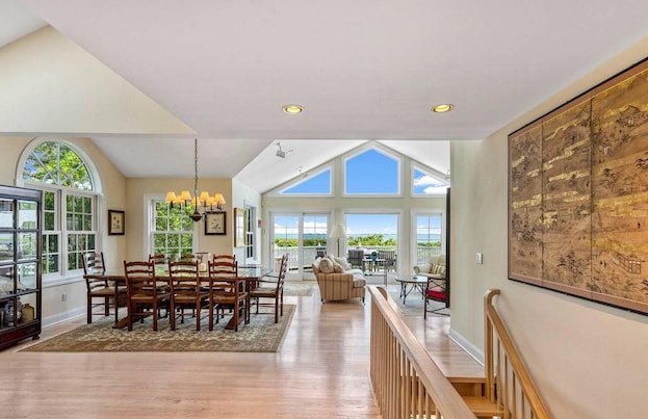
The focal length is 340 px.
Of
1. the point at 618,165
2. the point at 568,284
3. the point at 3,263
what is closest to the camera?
the point at 618,165

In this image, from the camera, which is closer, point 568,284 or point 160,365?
point 568,284

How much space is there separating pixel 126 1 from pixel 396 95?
158 centimetres

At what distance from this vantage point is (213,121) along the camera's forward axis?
9.45 ft

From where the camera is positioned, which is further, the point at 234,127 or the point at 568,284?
the point at 234,127

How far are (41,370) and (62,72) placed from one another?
2.89 meters

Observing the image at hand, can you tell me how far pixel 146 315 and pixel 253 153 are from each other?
3109mm

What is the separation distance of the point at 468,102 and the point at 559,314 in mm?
1547

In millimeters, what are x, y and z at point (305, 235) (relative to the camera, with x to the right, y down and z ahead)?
(-515, 720, 9343)

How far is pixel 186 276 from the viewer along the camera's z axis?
4822 millimetres

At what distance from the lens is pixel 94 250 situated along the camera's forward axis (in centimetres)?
605

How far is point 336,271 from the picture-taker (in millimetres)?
6583

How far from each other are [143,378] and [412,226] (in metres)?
7.32

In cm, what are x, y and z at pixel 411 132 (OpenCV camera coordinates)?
(83, -73, 322)

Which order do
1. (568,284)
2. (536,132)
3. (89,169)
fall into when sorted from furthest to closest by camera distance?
(89,169) > (536,132) > (568,284)

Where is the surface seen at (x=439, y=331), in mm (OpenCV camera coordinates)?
(1560, 1644, 4547)

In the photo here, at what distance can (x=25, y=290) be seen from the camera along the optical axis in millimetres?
4115

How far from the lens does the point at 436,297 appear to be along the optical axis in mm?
5449

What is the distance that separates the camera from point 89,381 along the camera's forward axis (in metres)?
3.08

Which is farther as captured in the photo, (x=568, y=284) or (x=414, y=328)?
(x=414, y=328)

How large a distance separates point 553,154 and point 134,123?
11.5 ft

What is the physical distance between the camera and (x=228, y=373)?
3222 mm

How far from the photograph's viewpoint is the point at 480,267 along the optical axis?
344cm
